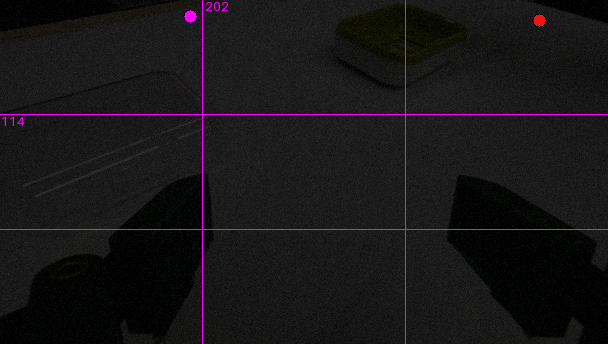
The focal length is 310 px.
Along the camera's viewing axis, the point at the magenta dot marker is 15 in out.
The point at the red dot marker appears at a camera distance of 19 in.
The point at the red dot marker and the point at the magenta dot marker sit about 21 in from each other.
